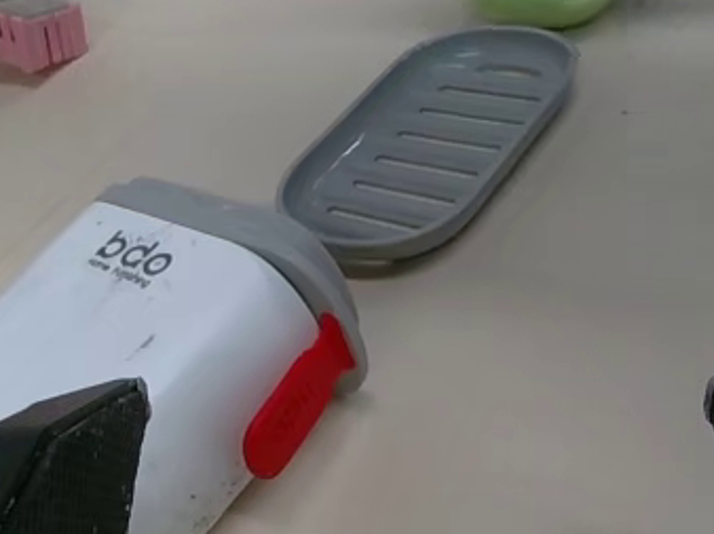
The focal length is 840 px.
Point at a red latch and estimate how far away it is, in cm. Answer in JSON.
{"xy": [284, 423], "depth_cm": 15.1}
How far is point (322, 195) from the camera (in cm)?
21.5
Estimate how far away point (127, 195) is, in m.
0.179
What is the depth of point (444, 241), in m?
0.200
